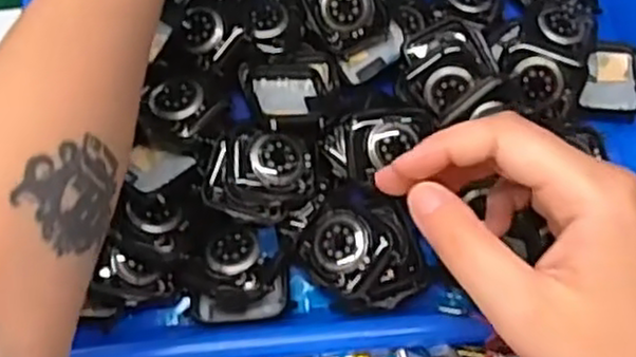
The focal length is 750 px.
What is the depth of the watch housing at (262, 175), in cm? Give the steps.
Endpoints: (202, 181), (322, 181)
True span ≈ 5.3 cm
Span in pixels = 322 - 202 = 120 px
Distance = focal length · true span / span in pixels = 750 · 5.3 / 120 = 33.1 cm
